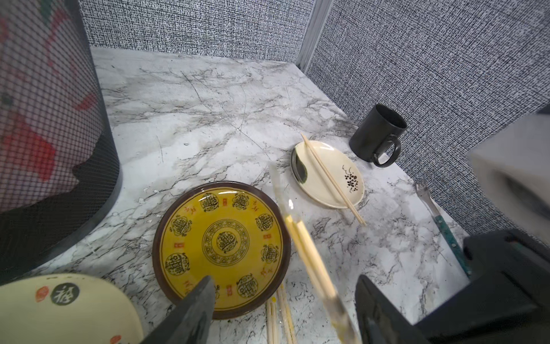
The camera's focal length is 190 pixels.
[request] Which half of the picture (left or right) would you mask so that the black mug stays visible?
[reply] left
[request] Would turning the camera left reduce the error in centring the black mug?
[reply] no
